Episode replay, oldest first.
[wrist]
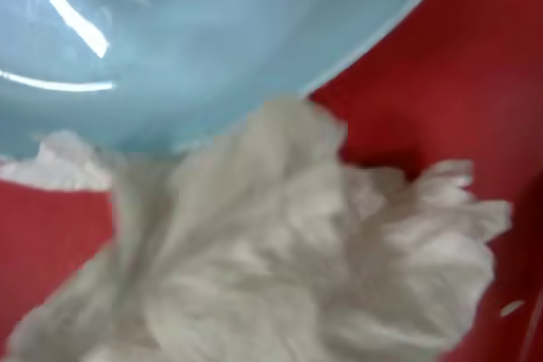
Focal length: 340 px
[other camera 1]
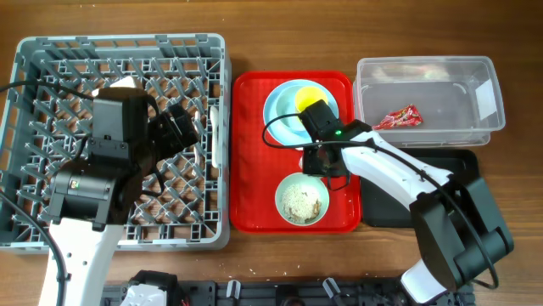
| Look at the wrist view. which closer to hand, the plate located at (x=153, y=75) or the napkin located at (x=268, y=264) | The napkin. |
